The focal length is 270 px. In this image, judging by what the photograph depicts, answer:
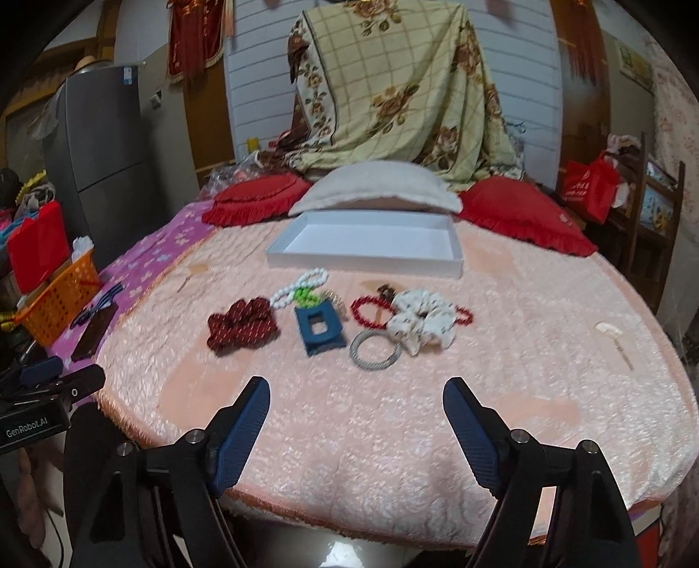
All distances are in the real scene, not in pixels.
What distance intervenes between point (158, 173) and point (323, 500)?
2.14 metres

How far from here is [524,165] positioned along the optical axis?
1002 mm

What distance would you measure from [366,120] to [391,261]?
90.4 cm

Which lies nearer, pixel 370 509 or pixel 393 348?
pixel 370 509

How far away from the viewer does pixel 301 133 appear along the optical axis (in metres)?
1.03

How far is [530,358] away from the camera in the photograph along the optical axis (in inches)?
10.54

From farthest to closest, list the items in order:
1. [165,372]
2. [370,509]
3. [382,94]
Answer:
1. [382,94]
2. [165,372]
3. [370,509]

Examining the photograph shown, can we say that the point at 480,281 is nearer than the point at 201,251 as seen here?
Yes

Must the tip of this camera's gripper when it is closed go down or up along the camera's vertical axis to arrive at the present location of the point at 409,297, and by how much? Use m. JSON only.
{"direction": "up", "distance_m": 0.051}

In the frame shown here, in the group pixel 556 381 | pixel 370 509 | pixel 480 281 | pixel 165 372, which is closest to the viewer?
pixel 370 509

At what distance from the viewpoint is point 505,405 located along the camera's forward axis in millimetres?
226

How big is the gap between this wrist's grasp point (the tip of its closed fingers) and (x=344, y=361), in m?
0.17

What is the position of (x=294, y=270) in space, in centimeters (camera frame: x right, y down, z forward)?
(-9.9, -6.9, 45.4)

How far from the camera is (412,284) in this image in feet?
1.31

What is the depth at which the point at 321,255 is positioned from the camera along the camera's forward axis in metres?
0.43

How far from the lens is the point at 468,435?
7.7 centimetres

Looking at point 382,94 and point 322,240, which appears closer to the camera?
point 322,240

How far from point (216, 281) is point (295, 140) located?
3.135ft

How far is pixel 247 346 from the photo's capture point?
0.32m

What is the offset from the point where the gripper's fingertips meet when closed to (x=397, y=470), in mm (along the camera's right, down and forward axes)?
(37, 96, 63)

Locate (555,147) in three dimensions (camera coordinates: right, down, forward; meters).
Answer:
(1.034, -0.828, 0.876)

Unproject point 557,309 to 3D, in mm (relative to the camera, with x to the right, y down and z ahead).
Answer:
(319, -2, 329)

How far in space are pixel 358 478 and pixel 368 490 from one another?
1.4 cm

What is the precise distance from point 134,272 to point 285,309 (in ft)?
1.74

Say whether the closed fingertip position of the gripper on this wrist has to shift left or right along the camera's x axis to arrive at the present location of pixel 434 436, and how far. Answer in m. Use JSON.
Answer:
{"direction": "right", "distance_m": 0.073}

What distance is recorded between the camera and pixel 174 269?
515mm

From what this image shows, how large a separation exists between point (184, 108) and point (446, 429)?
1976 millimetres
